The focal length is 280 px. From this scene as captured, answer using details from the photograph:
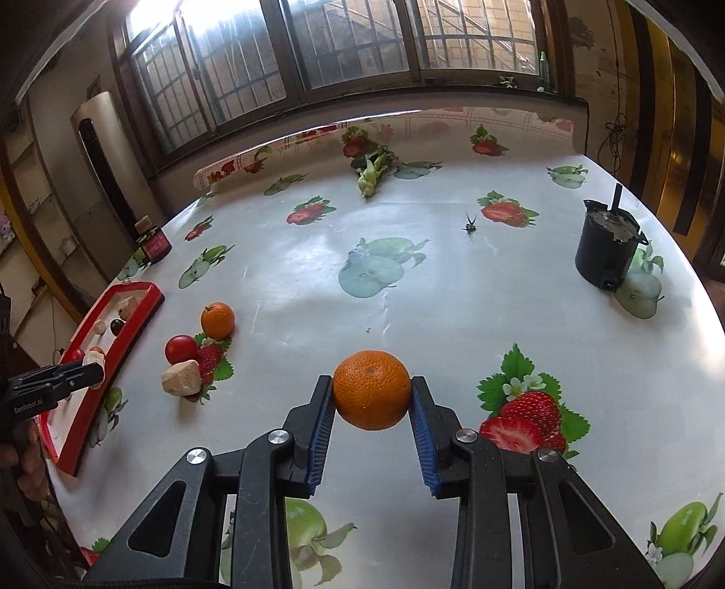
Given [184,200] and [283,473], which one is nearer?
[283,473]

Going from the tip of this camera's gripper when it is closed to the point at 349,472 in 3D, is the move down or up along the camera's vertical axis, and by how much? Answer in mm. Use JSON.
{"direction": "down", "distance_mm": 57}

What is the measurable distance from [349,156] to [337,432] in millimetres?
531

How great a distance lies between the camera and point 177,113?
1.299 metres

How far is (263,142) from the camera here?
1244 mm

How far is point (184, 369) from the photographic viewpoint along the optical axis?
18.8cm

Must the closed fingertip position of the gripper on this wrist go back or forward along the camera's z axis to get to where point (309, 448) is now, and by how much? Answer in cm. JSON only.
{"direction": "back", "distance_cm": 5.4}

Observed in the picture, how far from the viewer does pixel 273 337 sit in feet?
0.747

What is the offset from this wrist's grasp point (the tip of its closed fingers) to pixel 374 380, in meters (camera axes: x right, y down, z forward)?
(0.001, -0.009, -0.021)

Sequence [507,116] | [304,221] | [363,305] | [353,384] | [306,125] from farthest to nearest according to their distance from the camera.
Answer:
[306,125] > [507,116] > [304,221] > [363,305] > [353,384]

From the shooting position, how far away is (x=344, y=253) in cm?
28.8

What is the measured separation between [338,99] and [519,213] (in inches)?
46.40

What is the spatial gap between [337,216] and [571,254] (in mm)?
285

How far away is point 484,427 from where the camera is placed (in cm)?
14.5

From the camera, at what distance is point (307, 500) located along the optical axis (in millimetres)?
135

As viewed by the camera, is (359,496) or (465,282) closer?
(359,496)

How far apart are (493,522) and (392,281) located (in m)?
0.213

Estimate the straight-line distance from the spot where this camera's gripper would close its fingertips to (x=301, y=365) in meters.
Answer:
0.090

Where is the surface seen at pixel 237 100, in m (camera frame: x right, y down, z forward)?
(-0.833, -1.336, 1.232)

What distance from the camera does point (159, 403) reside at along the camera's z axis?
0.655 feet

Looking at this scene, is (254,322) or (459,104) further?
(459,104)

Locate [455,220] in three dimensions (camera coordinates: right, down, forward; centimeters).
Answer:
(9.6, -10.3, 29.3)

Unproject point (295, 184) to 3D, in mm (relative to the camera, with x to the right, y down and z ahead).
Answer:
(-146, -250, 493)

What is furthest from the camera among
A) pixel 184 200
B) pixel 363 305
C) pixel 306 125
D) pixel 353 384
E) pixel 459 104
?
pixel 184 200

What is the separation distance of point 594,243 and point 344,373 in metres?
0.229

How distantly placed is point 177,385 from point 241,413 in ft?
0.206

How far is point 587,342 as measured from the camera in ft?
0.531
